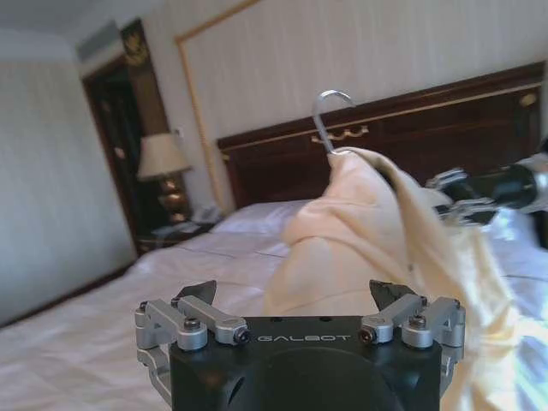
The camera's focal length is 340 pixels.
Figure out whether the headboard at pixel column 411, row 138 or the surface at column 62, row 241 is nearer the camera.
headboard at pixel column 411, row 138

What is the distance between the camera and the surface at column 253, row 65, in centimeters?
225.0

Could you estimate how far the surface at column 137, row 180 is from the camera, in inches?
147.3

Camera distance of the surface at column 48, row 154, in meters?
3.218

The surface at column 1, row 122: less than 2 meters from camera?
No.

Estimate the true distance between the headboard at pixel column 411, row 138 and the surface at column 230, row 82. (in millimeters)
1314

